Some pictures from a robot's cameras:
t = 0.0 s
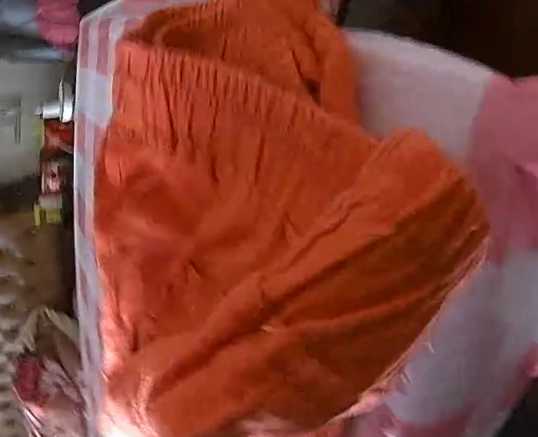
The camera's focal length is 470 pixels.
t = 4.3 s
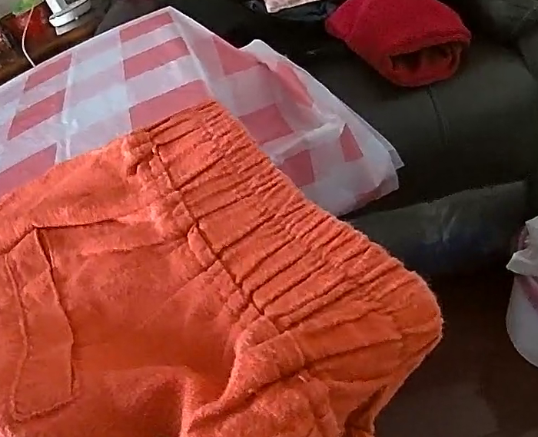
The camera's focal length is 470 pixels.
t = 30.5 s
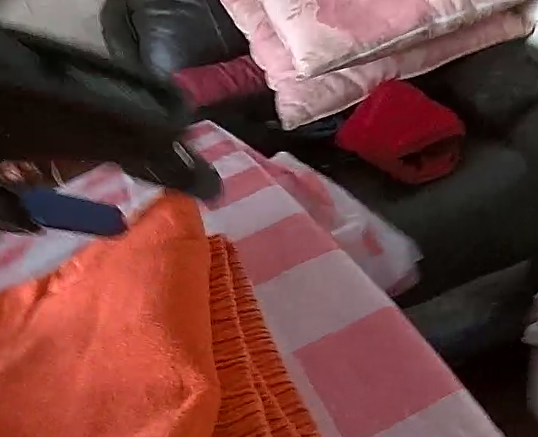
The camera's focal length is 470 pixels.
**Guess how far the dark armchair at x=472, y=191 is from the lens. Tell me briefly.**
Maybe 28.9 inches.

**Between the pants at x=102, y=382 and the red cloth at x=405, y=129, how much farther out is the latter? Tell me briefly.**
It's 22.7 inches farther away.

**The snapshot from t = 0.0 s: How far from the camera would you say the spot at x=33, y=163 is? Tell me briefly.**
Maybe 61.5 inches.

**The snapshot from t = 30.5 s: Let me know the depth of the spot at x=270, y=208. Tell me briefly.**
That's 12.2 inches.

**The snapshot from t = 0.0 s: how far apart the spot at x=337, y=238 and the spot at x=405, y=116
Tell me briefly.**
My estimate is 2.2 inches.

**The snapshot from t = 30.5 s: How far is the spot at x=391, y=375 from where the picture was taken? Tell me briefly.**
The depth is 6.4 inches.

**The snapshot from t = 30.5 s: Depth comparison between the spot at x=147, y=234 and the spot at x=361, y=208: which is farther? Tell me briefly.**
The more distant is the spot at x=361, y=208.

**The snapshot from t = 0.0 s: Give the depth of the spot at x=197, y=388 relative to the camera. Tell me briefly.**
I'd say 3.6 inches.

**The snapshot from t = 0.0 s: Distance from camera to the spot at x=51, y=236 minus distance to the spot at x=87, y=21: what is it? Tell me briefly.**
44.6 inches behind.

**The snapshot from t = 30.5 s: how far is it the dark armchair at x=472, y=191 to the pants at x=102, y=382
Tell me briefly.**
It's about 27.8 inches.

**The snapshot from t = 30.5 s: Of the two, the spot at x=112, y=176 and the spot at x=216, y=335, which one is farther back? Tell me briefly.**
The spot at x=112, y=176 sits farther back.

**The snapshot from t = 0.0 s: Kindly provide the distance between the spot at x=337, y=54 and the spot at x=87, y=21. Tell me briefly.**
That's roughly 18.6 inches.

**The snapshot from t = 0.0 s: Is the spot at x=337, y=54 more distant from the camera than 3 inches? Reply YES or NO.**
YES

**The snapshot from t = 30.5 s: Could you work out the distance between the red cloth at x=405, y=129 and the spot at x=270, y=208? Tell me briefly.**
Around 19.6 inches.

